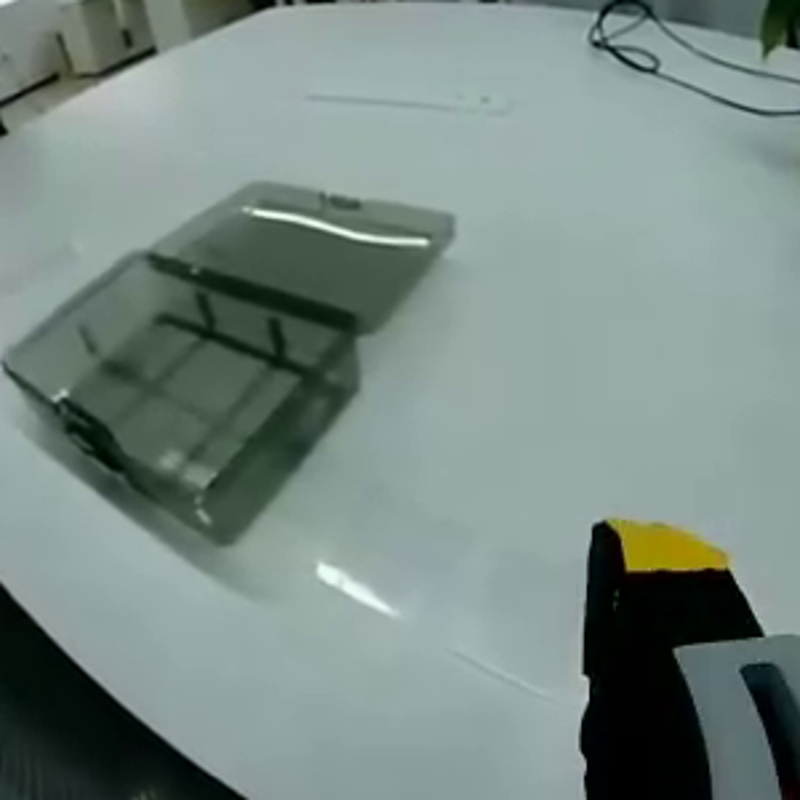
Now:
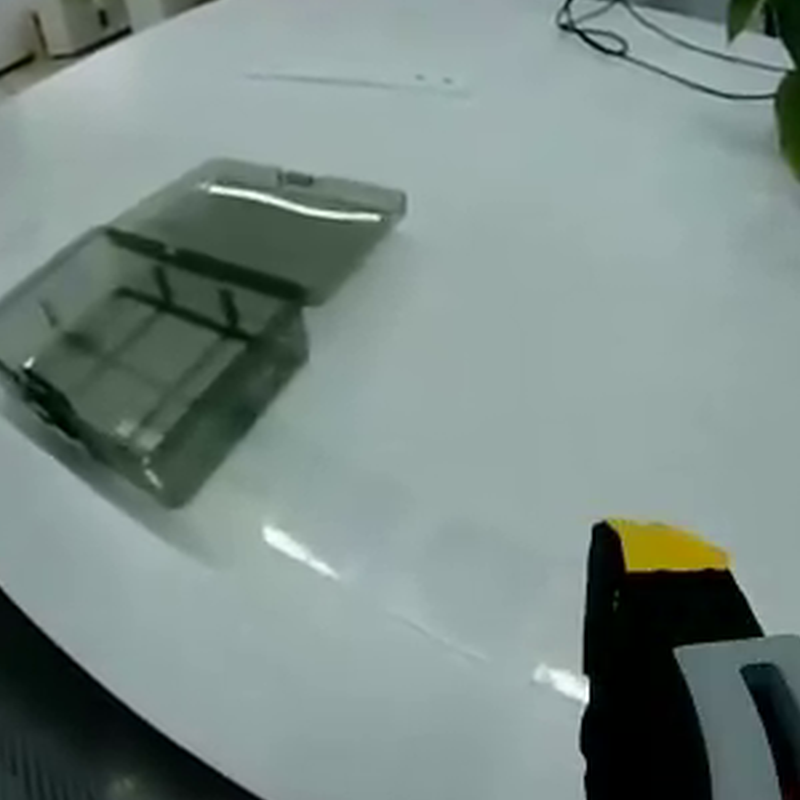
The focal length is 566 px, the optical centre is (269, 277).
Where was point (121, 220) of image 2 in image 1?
[161, 244]
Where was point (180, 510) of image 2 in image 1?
[229, 547]
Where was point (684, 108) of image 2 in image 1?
[719, 125]
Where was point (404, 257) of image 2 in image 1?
[452, 282]
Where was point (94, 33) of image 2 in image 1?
[119, 52]
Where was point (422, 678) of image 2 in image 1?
[484, 716]
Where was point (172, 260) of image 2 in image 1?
[215, 286]
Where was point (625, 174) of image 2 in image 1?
[667, 195]
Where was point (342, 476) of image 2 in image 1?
[399, 511]
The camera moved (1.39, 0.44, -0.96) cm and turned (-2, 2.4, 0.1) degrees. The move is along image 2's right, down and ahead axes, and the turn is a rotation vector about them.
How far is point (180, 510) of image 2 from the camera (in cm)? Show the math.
Same point in image 1: (229, 547)
Lens distortion: too large to triangulate
Estimated depth: about 23.6 cm
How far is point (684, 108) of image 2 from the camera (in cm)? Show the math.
Same point in image 1: (719, 125)
Lens distortion: too large to triangulate
Estimated depth: about 45.7 cm
